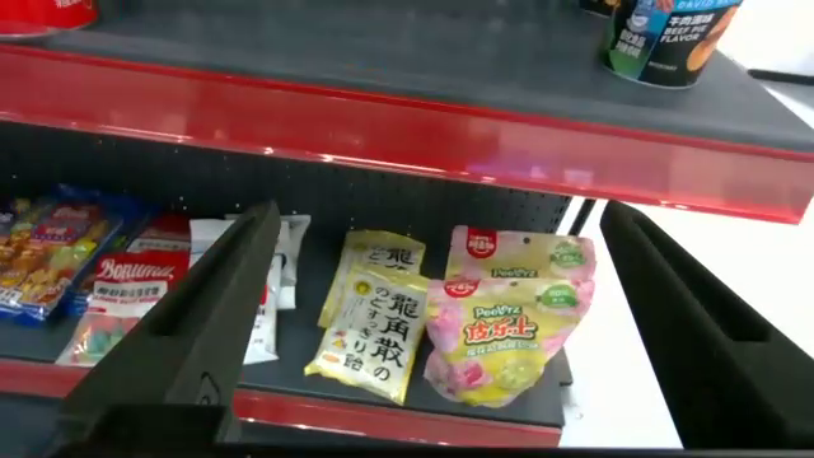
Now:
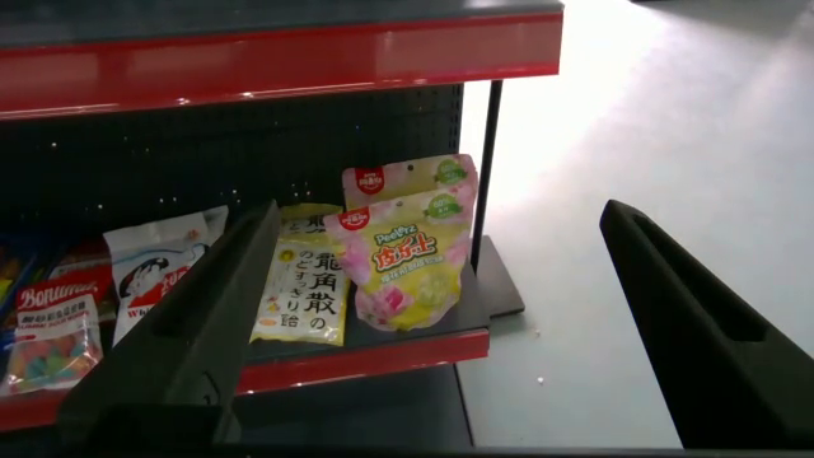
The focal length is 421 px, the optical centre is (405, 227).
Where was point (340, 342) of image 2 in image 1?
[400, 401]
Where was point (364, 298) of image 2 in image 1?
[439, 362]
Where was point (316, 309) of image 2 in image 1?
[382, 357]
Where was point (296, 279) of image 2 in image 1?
[368, 317]
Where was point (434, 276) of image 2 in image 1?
[521, 361]
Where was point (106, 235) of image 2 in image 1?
[191, 223]
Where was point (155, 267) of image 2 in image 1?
hidden
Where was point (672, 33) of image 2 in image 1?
hidden
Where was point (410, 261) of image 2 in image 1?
[501, 340]
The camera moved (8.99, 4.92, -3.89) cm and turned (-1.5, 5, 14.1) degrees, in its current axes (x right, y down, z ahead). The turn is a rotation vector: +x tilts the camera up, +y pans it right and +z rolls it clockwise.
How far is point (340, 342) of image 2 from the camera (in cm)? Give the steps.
Same point in image 1: (400, 401)
Lens distortion: small
Corrected for the turn = (400, 401) rotated by (1.5, -5, -14.1) degrees = (405, 389)
Disparity in x = 405 - 340 = 65 px
Pixels from centre = 405 - 405 = 0 px
Depth = (focal length · move right - pixels from centre · move ahead) / disparity = (421 · 8.99 - 0 · (-3.89)) / 65 = (3784.79 - 0) / 65 = 3784.79 / 65 = 58.2 cm
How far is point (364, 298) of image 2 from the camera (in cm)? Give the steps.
Same point in image 1: (439, 362)
Lens distortion: small
Corrected for the turn = (439, 362) rotated by (1.5, -5, -14.1) degrees = (432, 342)
Disparity in x = 432 - 364 = 68 px
Pixels from centre = 432 - 405 = 27 px
Depth = (focal length · move right - pixels from centre · move ahead) / disparity = (421 · 8.99 - 27 · (-3.89)) / 68 = (3784.79 - (-105.03)) / 68 = 3889.82 / 68 = 57.2 cm
